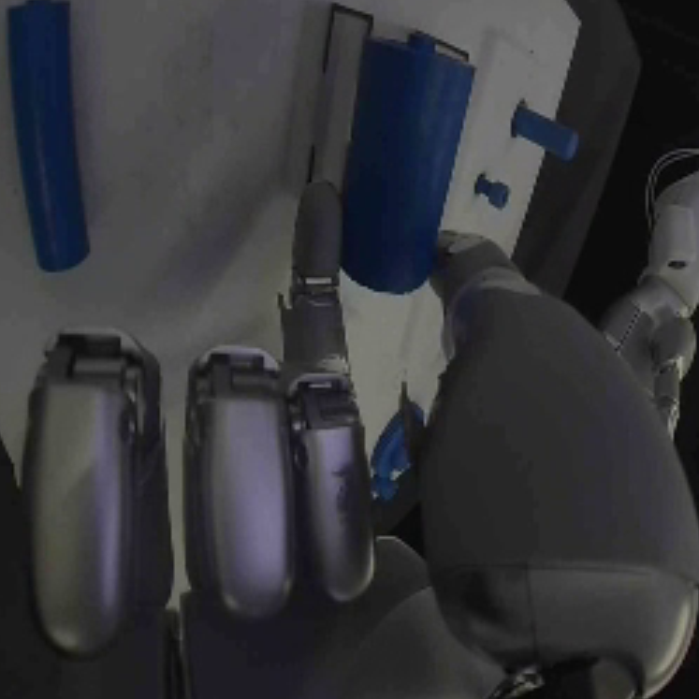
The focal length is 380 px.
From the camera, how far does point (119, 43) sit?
75 millimetres

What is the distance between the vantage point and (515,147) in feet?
0.779

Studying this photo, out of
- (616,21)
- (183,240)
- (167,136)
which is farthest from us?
(616,21)

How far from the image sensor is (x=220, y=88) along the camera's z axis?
0.331 feet

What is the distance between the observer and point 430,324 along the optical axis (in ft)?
0.892

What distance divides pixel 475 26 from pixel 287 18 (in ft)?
0.371

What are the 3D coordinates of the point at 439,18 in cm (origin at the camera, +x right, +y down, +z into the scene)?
(4.0, -12.0, 14.2)

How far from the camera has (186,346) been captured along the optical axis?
136 millimetres

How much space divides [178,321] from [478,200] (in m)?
0.192

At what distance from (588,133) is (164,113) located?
46.5 centimetres

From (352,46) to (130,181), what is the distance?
0.079 m

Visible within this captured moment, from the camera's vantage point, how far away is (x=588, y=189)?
0.479m

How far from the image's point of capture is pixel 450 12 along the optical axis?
14.5 centimetres

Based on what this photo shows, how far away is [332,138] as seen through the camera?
125 millimetres

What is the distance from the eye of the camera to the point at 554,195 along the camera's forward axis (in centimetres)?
36.7

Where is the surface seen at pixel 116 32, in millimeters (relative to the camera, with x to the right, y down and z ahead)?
(-61, -64, 73)

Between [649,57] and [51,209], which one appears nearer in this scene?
[51,209]

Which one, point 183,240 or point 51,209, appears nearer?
point 51,209

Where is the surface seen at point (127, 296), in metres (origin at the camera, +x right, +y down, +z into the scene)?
(-0.072, -0.013, 0.110)

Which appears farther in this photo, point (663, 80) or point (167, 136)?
point (663, 80)

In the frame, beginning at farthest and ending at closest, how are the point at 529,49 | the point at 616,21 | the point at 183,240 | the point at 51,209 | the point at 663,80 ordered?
the point at 663,80 → the point at 616,21 → the point at 529,49 → the point at 183,240 → the point at 51,209

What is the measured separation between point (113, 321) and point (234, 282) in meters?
0.046

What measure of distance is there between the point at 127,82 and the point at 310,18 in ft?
0.203
